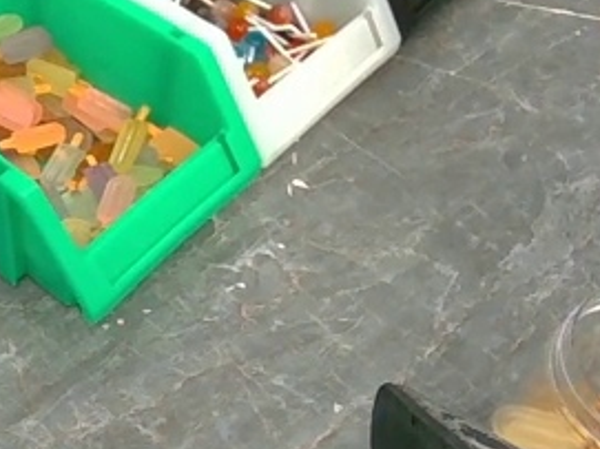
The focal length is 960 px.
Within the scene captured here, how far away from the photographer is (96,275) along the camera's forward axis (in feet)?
1.299

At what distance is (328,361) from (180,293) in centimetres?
7.5

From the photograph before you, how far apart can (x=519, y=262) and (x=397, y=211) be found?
0.062m

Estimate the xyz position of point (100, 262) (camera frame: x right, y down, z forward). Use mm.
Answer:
(-85, 16, 399)

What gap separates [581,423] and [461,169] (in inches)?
7.22

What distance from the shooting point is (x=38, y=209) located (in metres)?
0.375

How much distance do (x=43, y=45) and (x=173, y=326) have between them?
0.552 feet

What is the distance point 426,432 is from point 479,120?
0.440 m

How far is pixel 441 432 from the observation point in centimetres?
12.3

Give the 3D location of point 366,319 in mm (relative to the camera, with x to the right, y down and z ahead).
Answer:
(28, 44, 456)

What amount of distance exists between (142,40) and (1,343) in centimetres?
15.7

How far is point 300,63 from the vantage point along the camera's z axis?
1.609 ft

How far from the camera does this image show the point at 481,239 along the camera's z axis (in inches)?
19.63

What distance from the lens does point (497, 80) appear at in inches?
22.57

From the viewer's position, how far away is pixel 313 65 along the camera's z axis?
0.493 m

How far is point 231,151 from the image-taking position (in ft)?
1.479

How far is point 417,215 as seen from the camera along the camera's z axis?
0.501 m

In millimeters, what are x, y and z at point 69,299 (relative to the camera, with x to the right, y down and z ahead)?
(-104, 34, 421)
